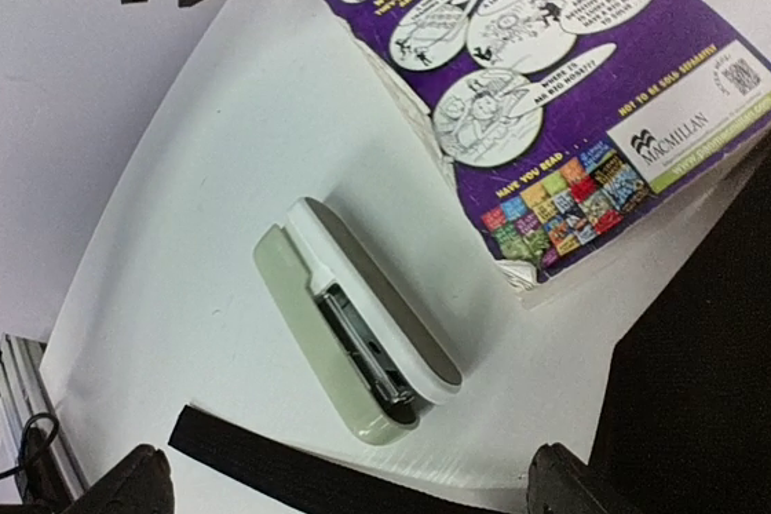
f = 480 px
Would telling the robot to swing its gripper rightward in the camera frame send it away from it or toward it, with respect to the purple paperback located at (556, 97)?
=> toward it
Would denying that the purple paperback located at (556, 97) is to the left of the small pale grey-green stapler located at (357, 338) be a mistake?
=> no
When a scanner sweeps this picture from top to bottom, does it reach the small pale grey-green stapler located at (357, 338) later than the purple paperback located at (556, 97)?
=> yes
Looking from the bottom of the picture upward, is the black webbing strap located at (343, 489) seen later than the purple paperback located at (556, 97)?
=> no
